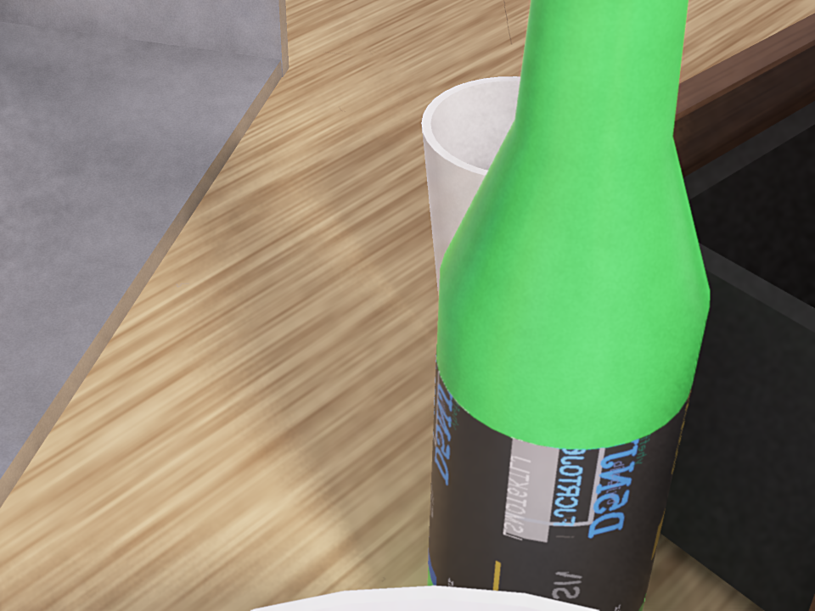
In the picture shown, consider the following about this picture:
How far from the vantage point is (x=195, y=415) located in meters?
0.44

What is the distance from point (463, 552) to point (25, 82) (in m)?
0.39

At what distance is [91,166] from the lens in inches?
21.34

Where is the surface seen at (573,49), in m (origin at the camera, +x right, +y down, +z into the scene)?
(0.030, -0.047, 0.229)

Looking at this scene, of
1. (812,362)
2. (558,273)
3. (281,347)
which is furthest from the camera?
(281,347)

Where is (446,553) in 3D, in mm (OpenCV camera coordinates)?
(10, 63, 317)

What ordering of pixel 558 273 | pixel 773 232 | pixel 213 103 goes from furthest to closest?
pixel 213 103 → pixel 773 232 → pixel 558 273

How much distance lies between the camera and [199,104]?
583mm

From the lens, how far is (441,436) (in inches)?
11.71

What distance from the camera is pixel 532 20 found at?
23.6 centimetres

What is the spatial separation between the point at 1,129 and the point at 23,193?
0.06 metres

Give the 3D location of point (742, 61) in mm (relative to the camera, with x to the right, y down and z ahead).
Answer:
(97, -71, 364)

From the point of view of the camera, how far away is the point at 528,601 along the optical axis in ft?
0.79

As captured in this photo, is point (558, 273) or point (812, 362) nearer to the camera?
point (558, 273)

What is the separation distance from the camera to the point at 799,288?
441mm

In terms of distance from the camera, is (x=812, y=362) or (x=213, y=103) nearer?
(x=812, y=362)

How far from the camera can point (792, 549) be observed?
0.35 metres

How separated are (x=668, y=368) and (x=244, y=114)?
0.35 metres

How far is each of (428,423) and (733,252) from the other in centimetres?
12.1

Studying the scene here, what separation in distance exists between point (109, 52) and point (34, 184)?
0.383 feet

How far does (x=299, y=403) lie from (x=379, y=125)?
0.621 ft

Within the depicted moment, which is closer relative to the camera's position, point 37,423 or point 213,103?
point 37,423

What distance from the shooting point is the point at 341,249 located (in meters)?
0.52
